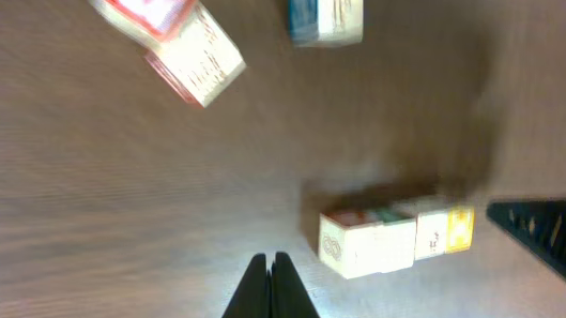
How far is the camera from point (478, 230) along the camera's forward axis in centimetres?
32.9

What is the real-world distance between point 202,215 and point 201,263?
31 millimetres

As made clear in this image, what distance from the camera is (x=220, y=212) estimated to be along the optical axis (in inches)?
8.48

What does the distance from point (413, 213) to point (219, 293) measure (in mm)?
147

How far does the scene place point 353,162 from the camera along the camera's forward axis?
0.834 feet

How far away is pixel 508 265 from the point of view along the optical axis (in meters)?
0.358

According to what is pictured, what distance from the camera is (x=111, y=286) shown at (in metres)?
0.193

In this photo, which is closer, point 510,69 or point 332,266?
point 332,266

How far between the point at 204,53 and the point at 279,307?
134mm

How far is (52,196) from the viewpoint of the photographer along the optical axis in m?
0.174

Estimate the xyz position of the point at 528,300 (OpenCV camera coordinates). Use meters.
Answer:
(0.264, 0.152, 0.382)

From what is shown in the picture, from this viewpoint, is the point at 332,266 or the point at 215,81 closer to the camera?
the point at 215,81

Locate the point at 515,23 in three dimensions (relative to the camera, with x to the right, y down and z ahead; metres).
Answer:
(0.208, -0.122, 0.311)

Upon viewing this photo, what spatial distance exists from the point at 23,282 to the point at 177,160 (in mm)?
98

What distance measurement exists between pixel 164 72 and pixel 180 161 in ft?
0.168

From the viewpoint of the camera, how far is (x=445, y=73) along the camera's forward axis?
0.927 feet

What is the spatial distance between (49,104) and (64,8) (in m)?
0.048

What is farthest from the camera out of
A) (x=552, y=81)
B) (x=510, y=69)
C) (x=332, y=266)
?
(x=552, y=81)

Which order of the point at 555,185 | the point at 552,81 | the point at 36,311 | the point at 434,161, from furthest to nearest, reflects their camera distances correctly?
the point at 555,185
the point at 552,81
the point at 434,161
the point at 36,311

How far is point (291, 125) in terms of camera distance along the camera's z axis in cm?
22.8

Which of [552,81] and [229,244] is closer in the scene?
[229,244]

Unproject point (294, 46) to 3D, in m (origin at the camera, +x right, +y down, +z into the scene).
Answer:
(0.007, -0.072, 0.221)

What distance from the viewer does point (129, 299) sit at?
19.9 cm
